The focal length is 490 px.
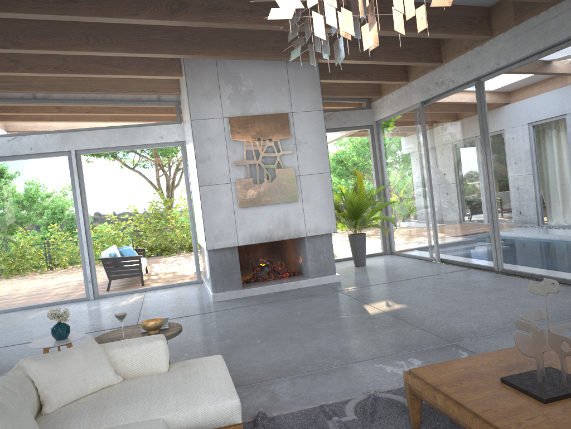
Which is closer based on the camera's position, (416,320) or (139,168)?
(416,320)

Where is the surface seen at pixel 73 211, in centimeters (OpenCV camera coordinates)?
(-378, -5, 884)

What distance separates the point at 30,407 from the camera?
109 inches

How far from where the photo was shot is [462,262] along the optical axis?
25.9 ft

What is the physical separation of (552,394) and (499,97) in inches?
206

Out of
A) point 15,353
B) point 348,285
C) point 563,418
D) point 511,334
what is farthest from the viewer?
point 348,285

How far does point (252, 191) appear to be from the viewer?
738 centimetres

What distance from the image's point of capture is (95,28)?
20.7 feet

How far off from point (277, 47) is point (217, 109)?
4.11 ft

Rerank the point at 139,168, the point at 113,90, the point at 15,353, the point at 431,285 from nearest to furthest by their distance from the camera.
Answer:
the point at 15,353 < the point at 431,285 < the point at 113,90 < the point at 139,168

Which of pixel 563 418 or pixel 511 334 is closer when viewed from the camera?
pixel 563 418

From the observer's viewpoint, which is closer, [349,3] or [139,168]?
[349,3]

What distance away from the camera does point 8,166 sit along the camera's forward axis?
8589 mm

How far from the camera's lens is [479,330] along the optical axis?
176 inches

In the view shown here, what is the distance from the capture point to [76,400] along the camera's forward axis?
301cm

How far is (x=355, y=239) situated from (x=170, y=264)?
346cm

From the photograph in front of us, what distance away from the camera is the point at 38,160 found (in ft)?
28.5

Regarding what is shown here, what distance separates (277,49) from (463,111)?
2916mm

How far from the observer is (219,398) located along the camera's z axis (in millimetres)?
2850

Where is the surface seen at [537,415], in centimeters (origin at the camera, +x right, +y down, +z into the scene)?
(106, 85, 209)

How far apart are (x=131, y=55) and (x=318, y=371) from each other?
4792 millimetres

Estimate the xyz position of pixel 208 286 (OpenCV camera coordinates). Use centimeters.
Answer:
(-126, 118, 807)

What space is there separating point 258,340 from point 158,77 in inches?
181
